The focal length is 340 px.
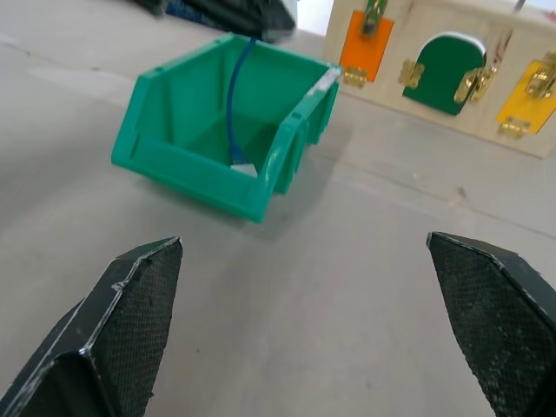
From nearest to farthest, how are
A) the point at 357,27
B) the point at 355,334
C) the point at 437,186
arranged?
the point at 355,334 → the point at 437,186 → the point at 357,27

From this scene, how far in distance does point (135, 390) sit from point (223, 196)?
166mm

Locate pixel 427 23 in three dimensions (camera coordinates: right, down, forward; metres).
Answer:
(0.179, -0.217, 0.399)

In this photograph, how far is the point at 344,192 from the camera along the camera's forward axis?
304 mm

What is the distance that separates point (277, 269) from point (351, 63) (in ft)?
1.112

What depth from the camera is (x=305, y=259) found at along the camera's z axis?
9.38 inches

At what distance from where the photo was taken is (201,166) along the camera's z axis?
8.95 inches

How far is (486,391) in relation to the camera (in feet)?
0.239

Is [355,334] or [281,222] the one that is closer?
[355,334]

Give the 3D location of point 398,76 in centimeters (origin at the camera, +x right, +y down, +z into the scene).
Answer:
(16.0, -17.3, 44.4)

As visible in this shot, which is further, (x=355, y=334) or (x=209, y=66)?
(x=209, y=66)

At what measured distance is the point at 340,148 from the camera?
0.363 m

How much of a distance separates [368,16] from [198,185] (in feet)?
1.077

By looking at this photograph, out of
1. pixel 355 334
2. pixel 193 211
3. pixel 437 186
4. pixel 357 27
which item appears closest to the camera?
pixel 355 334

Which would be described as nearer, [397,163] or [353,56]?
[397,163]

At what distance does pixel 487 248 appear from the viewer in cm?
7.8

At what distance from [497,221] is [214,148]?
0.263 meters

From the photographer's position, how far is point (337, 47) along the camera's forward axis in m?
0.448

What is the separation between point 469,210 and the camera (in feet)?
1.033

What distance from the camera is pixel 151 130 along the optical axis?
0.802 ft

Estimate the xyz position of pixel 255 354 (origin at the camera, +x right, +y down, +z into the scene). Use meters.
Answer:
(-0.010, 0.078, 0.184)

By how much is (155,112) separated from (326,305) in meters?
0.176

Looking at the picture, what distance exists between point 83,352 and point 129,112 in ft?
0.668
